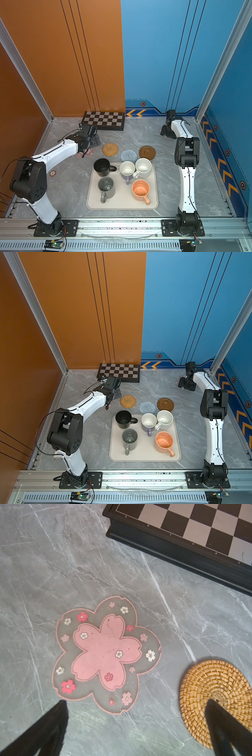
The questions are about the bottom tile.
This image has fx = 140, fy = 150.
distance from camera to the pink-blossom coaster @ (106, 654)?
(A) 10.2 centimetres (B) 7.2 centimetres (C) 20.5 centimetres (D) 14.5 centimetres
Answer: C
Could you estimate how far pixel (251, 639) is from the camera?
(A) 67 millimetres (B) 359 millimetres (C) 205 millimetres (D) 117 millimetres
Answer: C
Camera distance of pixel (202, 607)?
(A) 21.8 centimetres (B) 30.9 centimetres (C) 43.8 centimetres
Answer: A
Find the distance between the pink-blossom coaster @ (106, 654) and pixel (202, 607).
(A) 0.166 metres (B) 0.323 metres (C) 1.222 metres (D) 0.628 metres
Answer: A
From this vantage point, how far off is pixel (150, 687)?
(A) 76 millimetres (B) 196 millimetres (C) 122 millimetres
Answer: B
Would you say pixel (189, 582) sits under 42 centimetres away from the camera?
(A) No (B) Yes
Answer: B
